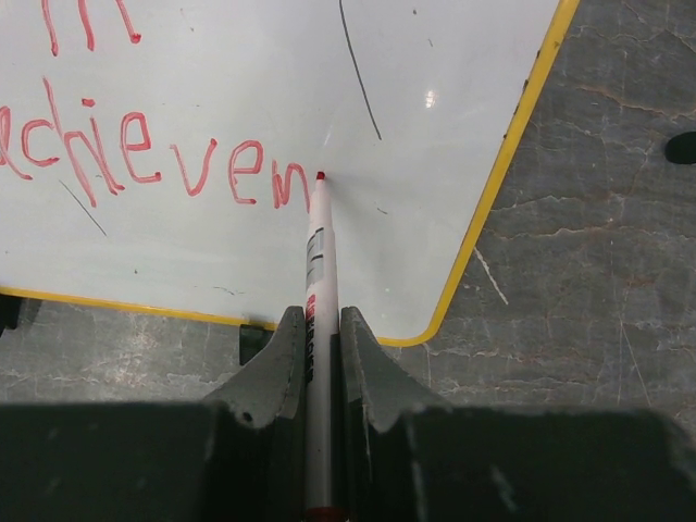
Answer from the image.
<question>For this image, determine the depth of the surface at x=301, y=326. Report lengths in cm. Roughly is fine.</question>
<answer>Its depth is about 12 cm.</answer>
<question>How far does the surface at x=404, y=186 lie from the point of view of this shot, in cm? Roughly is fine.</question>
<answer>Looks like 19 cm.</answer>
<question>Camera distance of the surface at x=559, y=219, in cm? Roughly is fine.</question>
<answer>Depth: 30 cm.</answer>
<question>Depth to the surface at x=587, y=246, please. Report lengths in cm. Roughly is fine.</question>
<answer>It's about 30 cm away.</answer>
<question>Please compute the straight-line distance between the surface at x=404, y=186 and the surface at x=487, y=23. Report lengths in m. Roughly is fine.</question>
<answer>Roughly 0.07 m.</answer>
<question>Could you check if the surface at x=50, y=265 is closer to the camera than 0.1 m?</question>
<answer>nope</answer>
